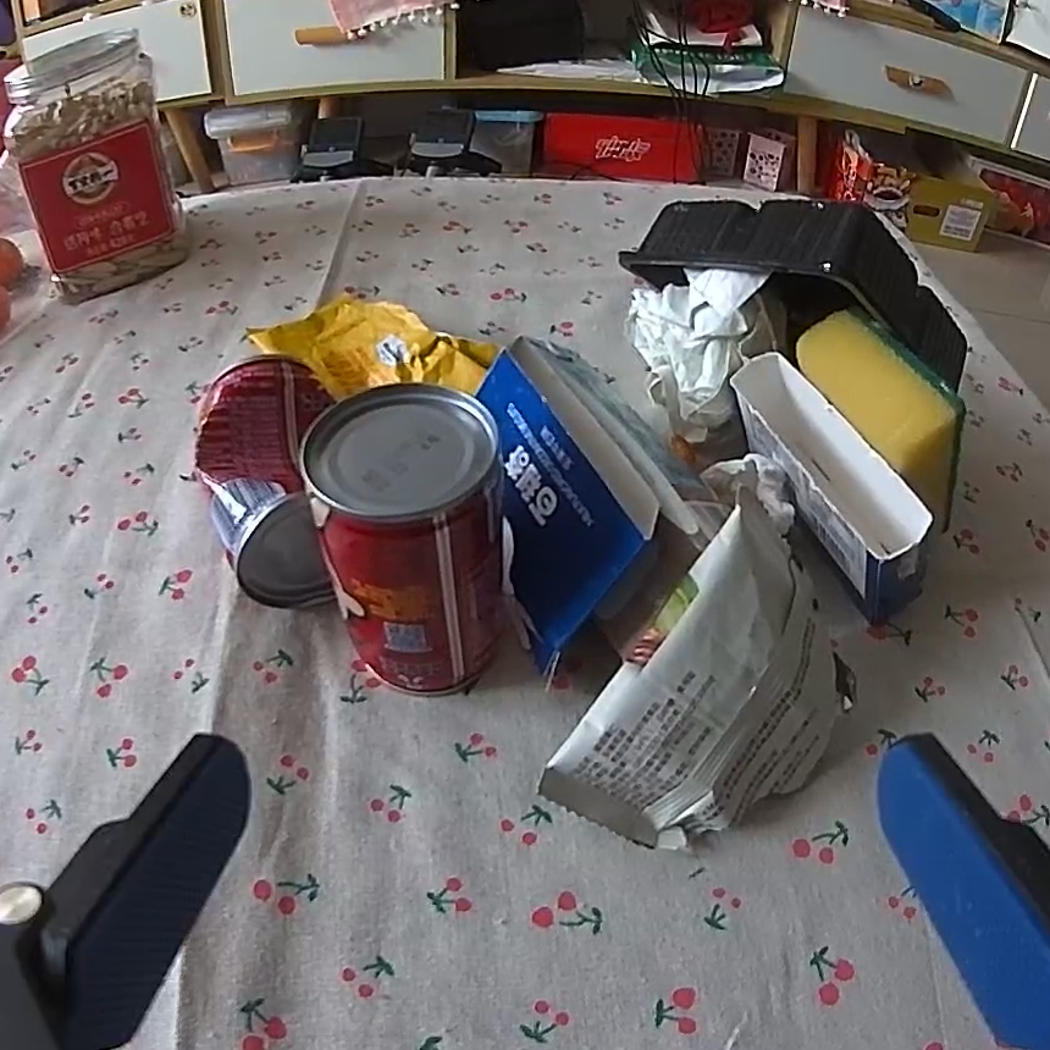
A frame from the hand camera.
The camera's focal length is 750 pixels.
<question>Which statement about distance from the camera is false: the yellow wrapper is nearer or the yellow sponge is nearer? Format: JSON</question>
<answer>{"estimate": "the yellow wrapper is nearer"}</answer>
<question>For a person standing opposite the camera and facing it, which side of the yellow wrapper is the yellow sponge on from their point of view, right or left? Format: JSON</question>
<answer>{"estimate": "left"}</answer>
